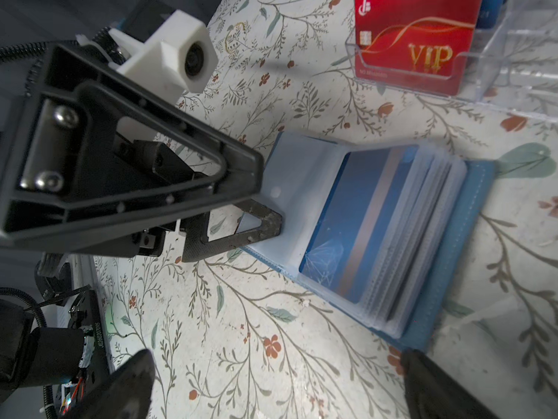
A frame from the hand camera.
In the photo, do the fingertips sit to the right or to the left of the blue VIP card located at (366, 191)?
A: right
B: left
B

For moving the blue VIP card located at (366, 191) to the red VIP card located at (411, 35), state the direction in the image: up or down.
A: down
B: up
B

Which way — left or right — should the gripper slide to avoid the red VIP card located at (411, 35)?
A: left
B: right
A

